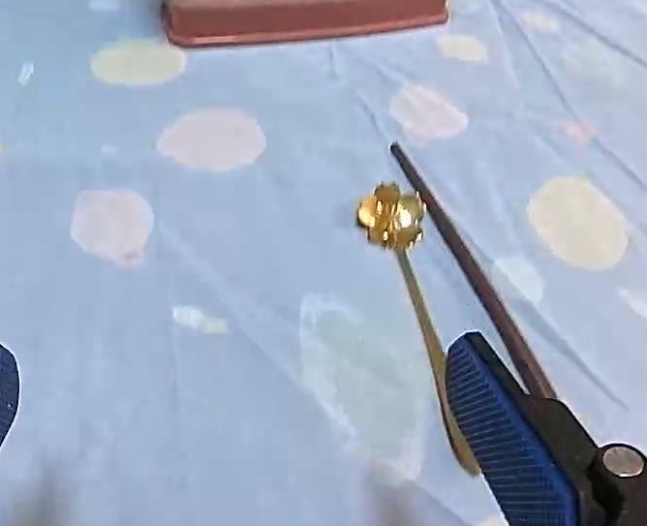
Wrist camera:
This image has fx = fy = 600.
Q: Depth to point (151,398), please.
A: 183 millimetres.
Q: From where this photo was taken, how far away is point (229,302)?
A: 211 millimetres.
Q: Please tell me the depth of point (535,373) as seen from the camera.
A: 201 millimetres.
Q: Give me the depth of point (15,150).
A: 247 millimetres.
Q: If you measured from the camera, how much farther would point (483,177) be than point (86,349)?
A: 77 millimetres.
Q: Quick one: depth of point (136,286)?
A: 209 millimetres.
